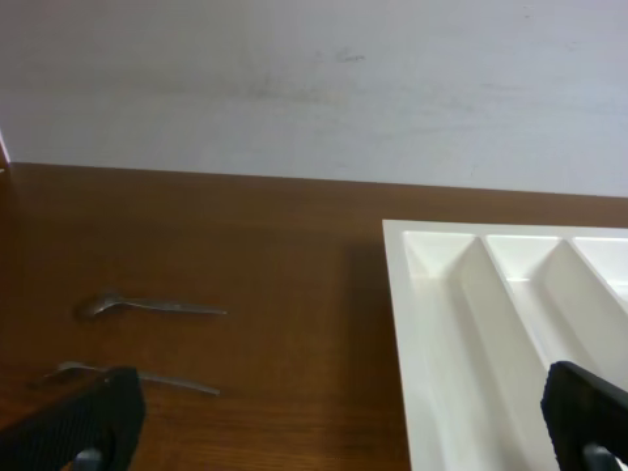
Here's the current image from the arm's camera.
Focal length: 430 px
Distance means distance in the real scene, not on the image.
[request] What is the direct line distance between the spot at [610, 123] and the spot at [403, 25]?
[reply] 307 mm
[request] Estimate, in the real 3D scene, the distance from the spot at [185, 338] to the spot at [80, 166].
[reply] 458 mm
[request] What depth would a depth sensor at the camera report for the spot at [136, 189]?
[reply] 604 mm
